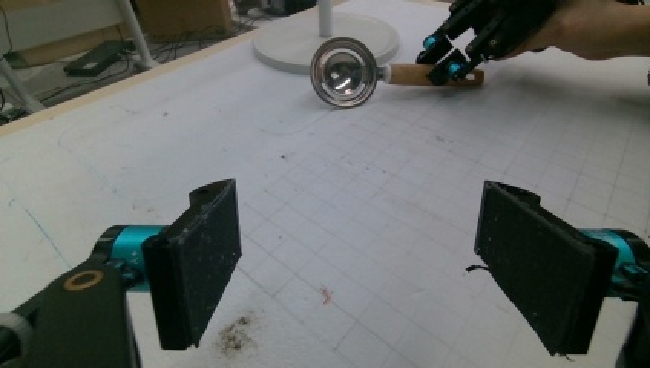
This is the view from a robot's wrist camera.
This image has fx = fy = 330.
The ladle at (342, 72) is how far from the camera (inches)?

14.3 inches

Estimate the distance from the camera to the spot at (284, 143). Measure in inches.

12.2 inches

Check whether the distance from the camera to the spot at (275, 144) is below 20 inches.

yes

